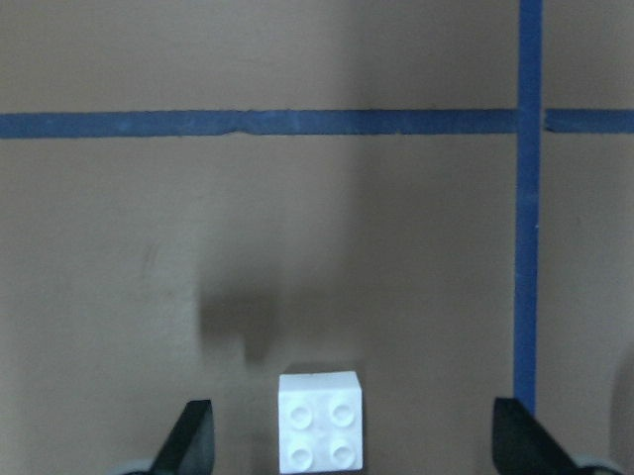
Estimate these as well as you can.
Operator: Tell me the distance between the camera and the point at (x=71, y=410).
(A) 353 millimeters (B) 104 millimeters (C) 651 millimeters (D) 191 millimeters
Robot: (D)
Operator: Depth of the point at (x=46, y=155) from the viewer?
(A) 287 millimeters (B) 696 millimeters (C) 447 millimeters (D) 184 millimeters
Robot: (D)
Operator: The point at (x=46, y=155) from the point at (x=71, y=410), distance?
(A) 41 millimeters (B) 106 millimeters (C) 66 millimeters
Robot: (B)
